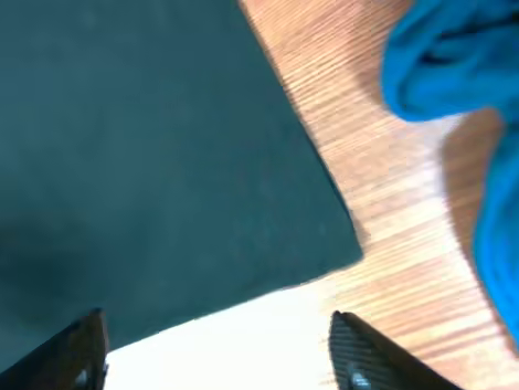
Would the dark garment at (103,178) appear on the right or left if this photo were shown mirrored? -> right
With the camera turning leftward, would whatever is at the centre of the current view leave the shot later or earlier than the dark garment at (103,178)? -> earlier
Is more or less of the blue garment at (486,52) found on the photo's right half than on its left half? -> more
